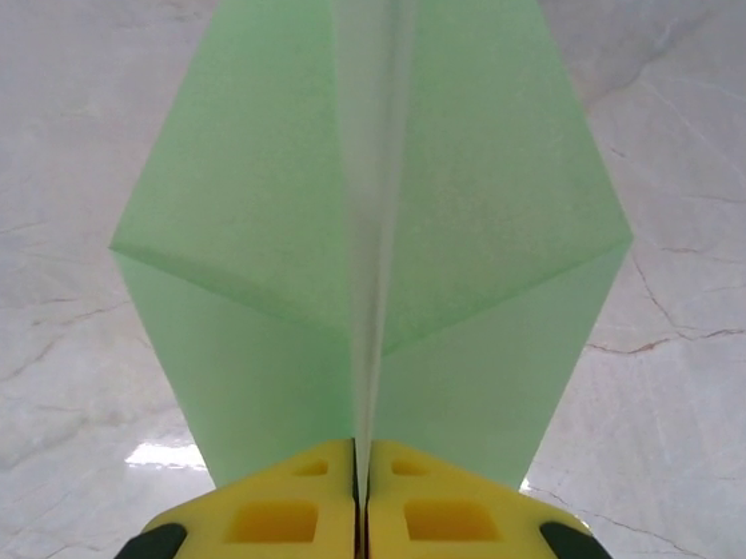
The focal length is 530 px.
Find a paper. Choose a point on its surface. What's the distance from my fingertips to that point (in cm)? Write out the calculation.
Where the fingertips would meet: at (361, 467), depth ≈ 9.3 cm
Paper: at (375, 151), depth ≈ 16.2 cm
Ahead = object depth − fingertip depth = 16.2 − 9.3 = 6.9 cm
Right of the fingertips ≈ 0.6 cm
Down from the fingertips ≈ -7.2 cm
Distance = √(ahead² + right² + down²) = √(6.9² + 0.6² + (-7.2)²) = 10.0 cm
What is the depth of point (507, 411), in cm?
16.9
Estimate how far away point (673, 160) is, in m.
0.157
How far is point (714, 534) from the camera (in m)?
0.170
